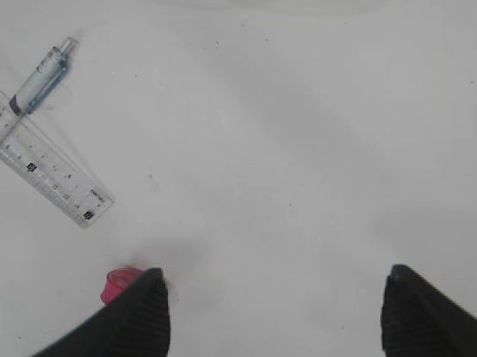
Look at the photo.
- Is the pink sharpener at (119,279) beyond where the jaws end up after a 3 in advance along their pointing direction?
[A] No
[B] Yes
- B
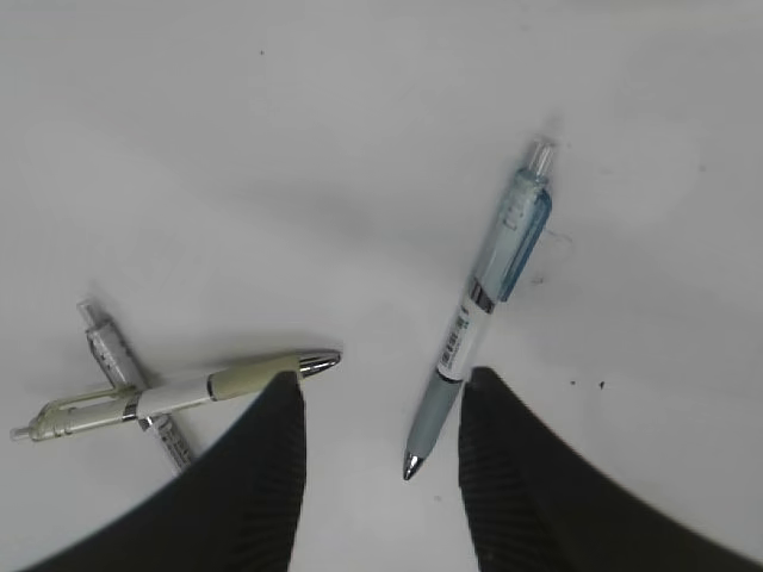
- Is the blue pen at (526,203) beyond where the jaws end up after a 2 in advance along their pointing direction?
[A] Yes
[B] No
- A
